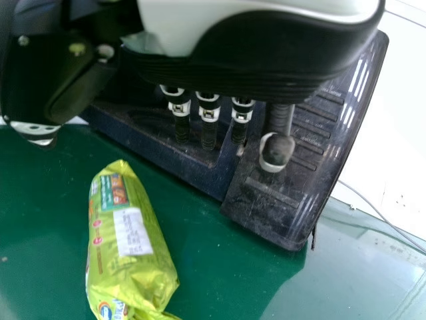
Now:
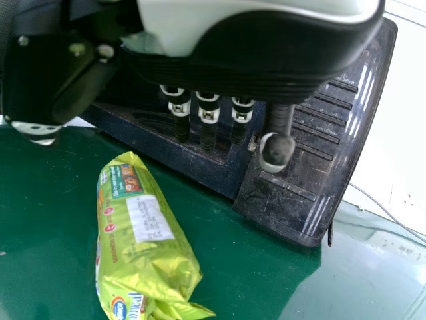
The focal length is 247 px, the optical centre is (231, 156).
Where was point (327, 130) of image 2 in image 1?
[312, 140]
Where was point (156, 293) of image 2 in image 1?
[134, 302]
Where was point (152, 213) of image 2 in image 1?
[135, 227]
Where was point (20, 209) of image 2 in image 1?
[19, 215]
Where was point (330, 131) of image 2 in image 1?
[315, 141]
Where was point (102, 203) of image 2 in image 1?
[92, 215]
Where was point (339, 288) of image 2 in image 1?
[316, 292]
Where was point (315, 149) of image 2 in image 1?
[300, 159]
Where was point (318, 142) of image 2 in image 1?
[302, 152]
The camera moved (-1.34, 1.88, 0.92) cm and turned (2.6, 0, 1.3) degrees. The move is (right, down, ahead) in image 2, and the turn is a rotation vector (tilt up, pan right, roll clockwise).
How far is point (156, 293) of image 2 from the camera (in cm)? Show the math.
Same point in image 1: (134, 302)
Lens distortion: too large to triangulate
Depth ≈ 7.8 cm
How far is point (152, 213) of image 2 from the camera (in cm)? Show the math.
Same point in image 1: (135, 227)
Lens distortion: too large to triangulate
Depth ≈ 12.0 cm
